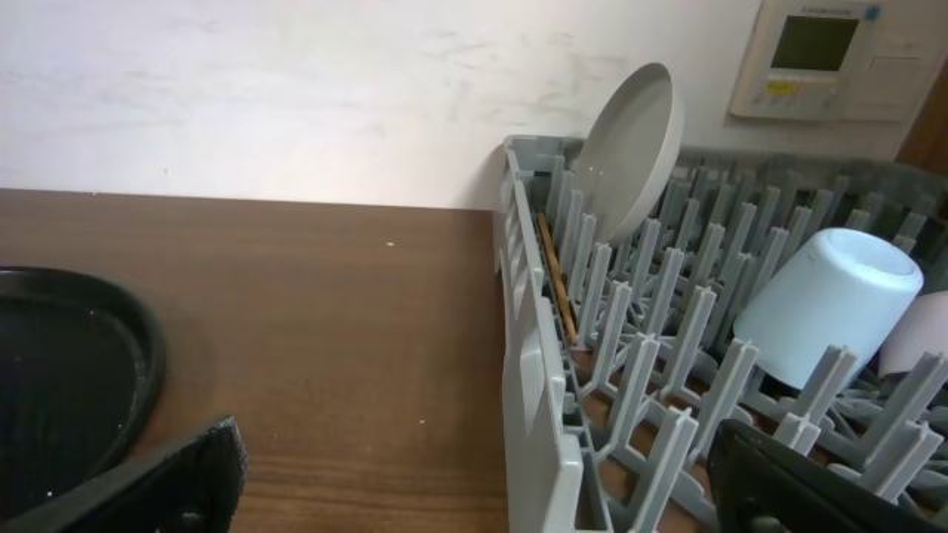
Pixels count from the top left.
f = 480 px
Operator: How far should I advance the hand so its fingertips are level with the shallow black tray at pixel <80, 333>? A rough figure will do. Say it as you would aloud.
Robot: twenty-four centimetres
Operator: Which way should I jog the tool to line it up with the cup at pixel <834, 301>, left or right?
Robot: right
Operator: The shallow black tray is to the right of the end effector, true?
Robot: no
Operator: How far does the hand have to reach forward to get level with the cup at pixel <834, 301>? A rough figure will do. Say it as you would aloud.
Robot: seventeen centimetres
